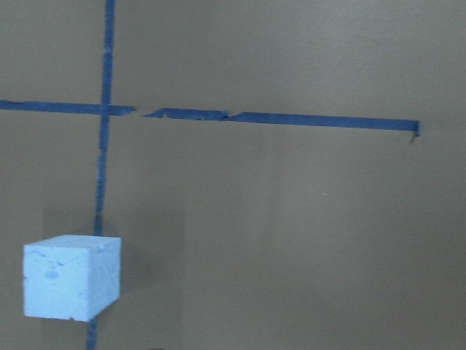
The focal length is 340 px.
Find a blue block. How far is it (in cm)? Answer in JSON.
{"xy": [70, 270], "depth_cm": 27.7}
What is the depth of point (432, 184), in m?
0.31
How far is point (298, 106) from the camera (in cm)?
32.5
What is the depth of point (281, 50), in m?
0.33
